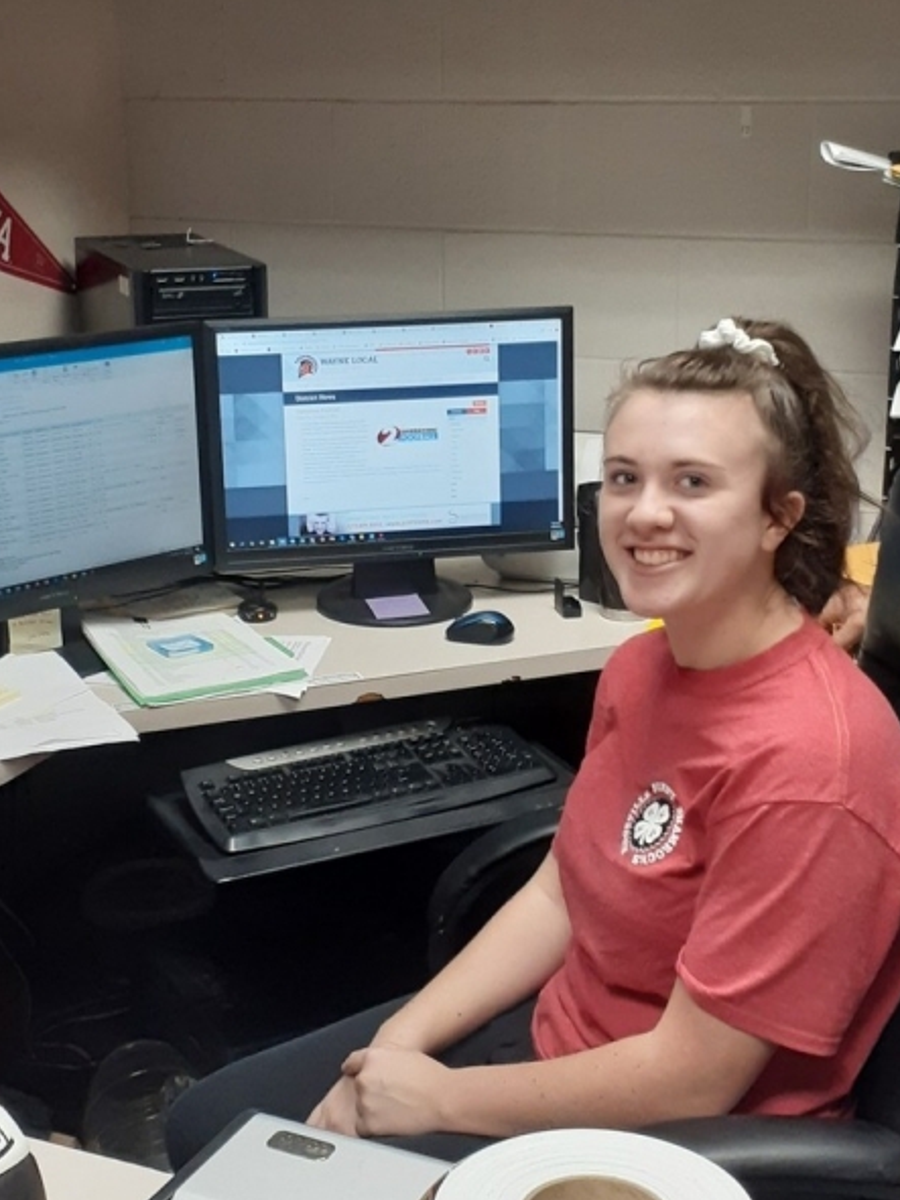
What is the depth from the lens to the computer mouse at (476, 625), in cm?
243.0
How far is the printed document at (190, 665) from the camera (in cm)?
235.9
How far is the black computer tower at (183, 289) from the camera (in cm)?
271.5
